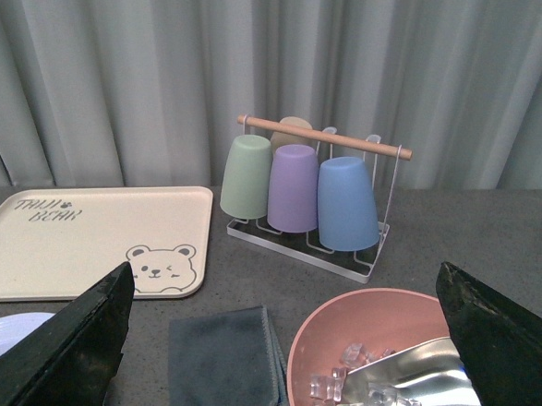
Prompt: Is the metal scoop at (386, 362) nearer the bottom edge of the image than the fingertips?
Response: Yes.

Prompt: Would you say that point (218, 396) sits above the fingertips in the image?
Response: No.

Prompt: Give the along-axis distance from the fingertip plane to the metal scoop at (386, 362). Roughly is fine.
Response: 13 centimetres more.

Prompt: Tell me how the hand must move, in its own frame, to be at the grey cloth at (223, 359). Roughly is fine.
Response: You'd move 3 centimetres to the left, 29 centimetres down and 17 centimetres forward.

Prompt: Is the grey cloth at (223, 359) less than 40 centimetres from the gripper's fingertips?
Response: Yes.

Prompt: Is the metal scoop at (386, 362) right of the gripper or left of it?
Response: right

